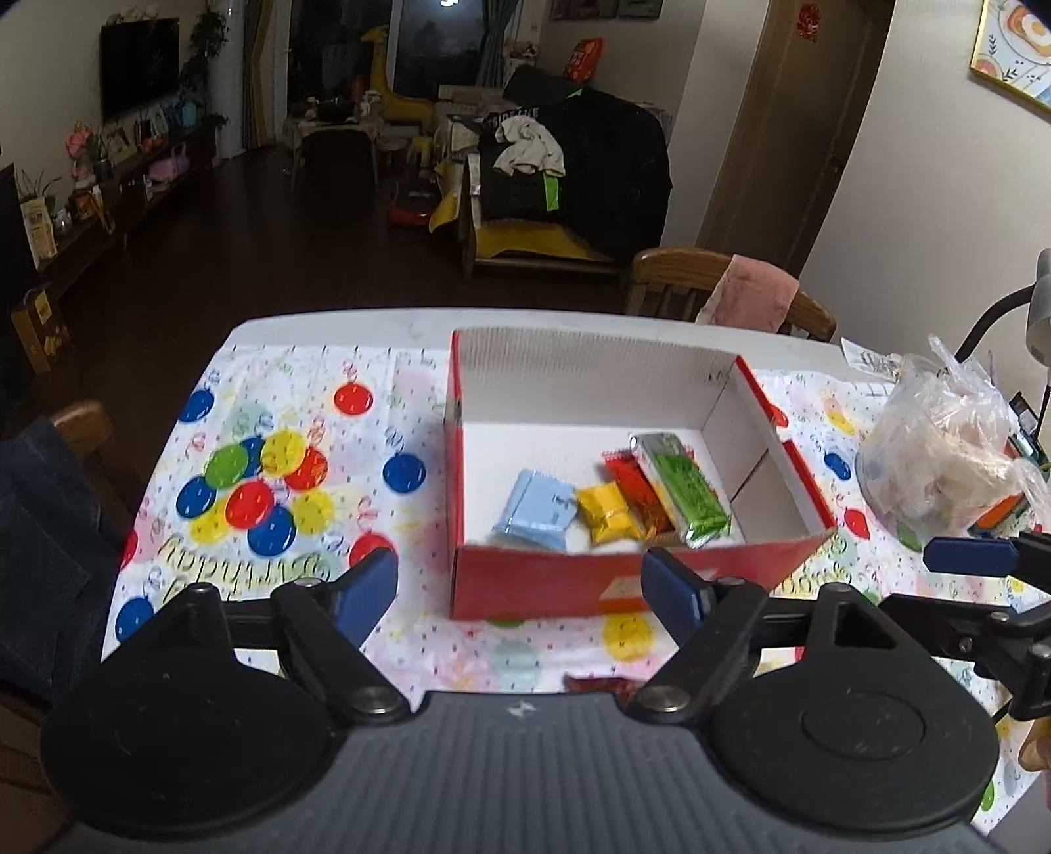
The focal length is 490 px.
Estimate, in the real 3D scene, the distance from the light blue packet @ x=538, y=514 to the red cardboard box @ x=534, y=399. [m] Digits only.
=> 0.125
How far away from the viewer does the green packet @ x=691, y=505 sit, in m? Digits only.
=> 0.375
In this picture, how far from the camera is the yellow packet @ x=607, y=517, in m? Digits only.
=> 0.398
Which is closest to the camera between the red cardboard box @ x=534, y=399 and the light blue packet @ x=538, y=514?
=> light blue packet
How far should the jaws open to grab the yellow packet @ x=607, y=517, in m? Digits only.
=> 0.039
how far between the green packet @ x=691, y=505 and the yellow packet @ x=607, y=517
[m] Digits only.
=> 0.070
